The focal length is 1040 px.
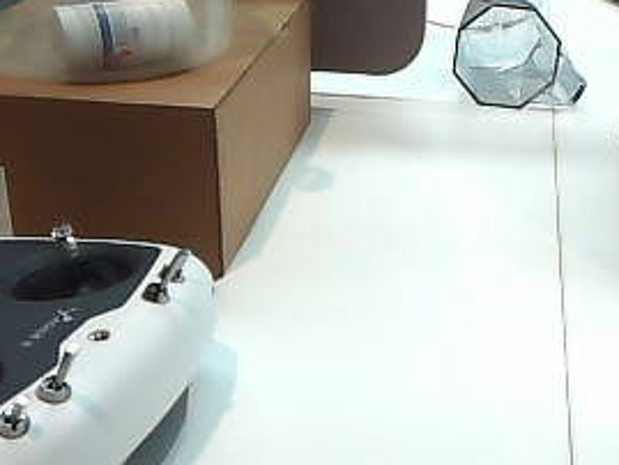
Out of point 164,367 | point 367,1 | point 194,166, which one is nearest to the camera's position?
point 164,367

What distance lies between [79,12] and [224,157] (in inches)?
3.77

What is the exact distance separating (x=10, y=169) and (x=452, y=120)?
330 mm

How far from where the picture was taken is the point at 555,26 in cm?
98.7

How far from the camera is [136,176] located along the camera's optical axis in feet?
1.706

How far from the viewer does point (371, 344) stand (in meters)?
0.479

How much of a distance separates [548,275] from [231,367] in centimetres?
17.6

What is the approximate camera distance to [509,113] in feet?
2.490

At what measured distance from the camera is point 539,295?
0.516 m

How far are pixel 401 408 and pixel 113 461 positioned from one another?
126 mm

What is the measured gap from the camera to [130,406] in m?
0.368

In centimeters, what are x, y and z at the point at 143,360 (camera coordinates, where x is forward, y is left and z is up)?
(37.6, 5.7, -4.5)

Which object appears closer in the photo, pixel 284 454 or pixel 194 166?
pixel 284 454

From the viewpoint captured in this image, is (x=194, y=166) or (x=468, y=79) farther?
(x=468, y=79)

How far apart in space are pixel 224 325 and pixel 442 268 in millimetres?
121

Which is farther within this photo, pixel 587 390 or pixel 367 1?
pixel 367 1

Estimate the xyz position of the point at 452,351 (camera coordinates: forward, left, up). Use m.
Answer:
(0.474, -0.065, -0.054)

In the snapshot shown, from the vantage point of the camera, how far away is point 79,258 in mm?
437

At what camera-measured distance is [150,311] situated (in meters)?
0.392

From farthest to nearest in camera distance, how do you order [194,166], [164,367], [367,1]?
[367,1]
[194,166]
[164,367]

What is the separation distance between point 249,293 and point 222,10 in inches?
6.08

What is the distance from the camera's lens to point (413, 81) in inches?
32.58

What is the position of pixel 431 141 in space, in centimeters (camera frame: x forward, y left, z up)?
(71.0, -8.3, 6.2)
